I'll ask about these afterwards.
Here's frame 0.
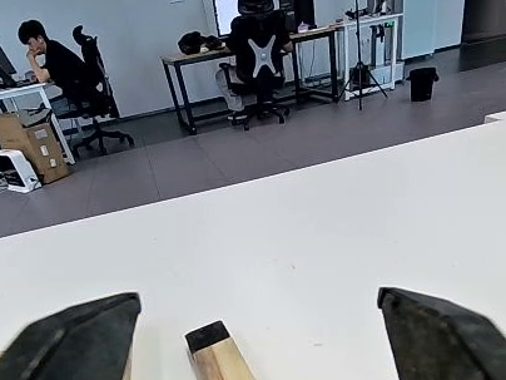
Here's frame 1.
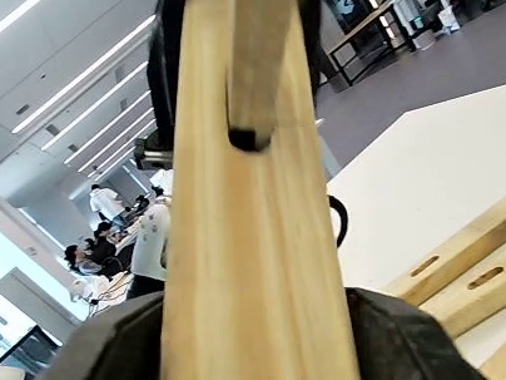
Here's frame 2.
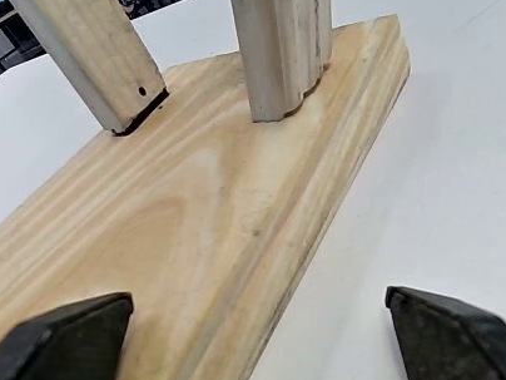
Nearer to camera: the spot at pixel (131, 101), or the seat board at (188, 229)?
Going with the seat board at (188, 229).

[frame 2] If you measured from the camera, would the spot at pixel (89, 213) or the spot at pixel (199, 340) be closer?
The spot at pixel (199, 340), I think.

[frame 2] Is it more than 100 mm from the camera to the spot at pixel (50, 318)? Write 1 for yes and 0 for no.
0

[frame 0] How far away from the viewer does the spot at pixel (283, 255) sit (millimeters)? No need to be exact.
About 299 mm from the camera.

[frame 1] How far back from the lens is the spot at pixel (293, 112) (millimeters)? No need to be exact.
102 mm.

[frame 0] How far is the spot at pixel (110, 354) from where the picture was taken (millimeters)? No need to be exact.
Close to 81 mm.

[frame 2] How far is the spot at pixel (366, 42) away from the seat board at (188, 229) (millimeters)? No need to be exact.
I'd say 120 mm.

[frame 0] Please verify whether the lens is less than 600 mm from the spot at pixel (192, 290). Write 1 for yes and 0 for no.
1

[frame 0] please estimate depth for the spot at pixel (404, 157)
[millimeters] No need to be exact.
It's about 438 mm away.

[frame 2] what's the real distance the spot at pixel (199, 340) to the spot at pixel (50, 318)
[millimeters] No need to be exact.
Just about 35 mm.

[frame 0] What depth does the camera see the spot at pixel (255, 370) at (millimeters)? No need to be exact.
It's 194 mm away.

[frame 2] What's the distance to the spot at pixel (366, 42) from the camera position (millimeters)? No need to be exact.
Looks like 182 mm.

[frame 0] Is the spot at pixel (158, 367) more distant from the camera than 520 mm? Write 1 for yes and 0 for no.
0

